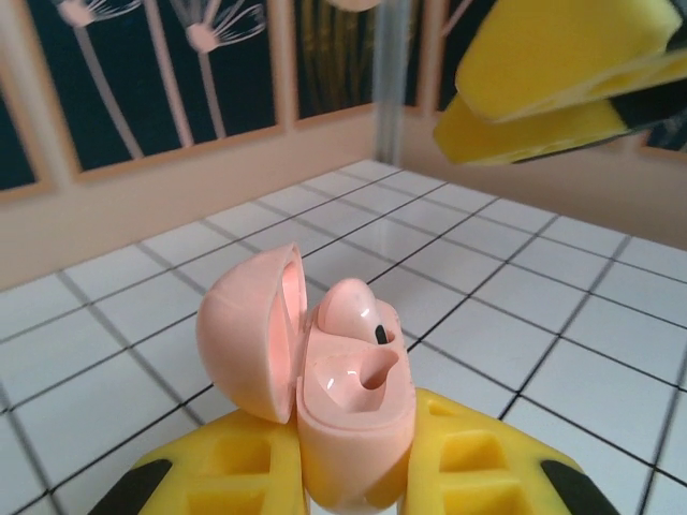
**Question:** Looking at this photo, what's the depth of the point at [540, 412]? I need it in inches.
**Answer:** 13.5 inches.

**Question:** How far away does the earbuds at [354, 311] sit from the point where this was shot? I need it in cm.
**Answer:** 8.7 centimetres.

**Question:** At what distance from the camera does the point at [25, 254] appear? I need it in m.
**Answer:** 0.491 metres.

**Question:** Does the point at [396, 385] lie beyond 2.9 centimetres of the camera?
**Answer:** Yes.

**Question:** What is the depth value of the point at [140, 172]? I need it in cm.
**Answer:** 55.7 centimetres.

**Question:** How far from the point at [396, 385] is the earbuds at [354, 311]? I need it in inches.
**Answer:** 0.7 inches.

